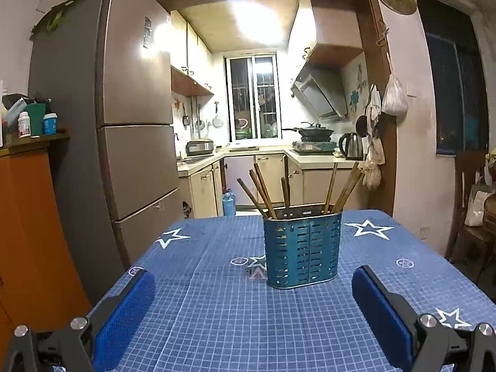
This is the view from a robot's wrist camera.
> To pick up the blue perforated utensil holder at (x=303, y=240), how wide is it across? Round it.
14 cm.
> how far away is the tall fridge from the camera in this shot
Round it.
63 cm.
